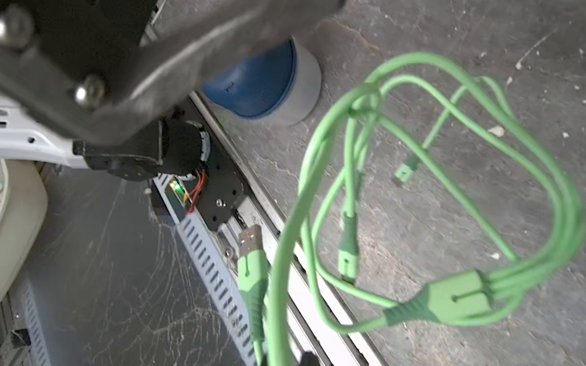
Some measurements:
nearer to lens (the spot at [275, 354] / the spot at [447, 256]):
the spot at [275, 354]
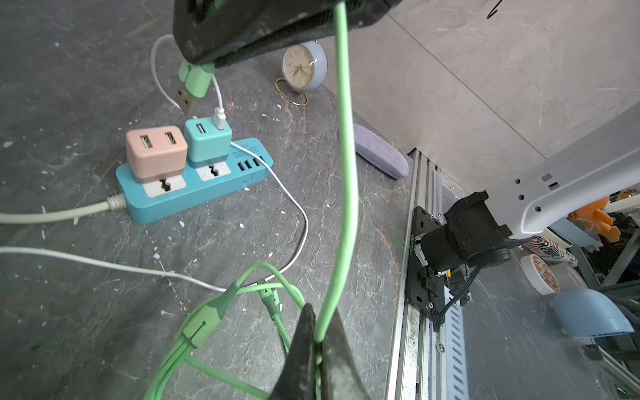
nearer to lens (the spot at [468, 52] / the spot at [156, 146]):
the spot at [156, 146]
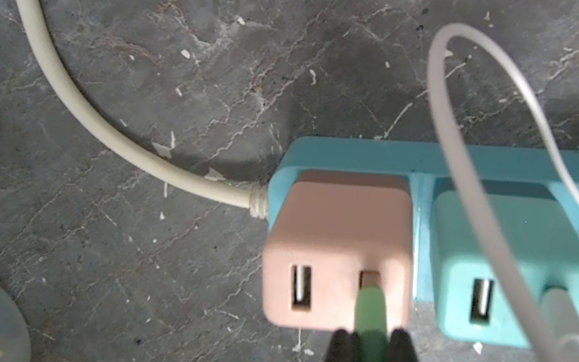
nearer to lens (the pink charger at [336, 236] / the spot at [153, 64]):
the pink charger at [336, 236]
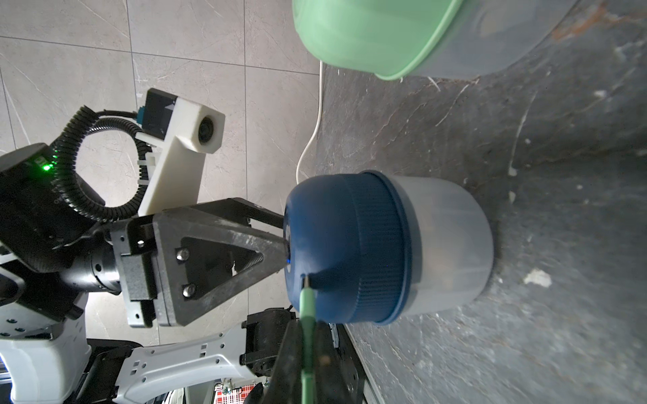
nearer to lens (the ribbed navy-blue plastic dome grinder at [344, 244] / the spot at [123, 380]):
the ribbed navy-blue plastic dome grinder at [344, 244]
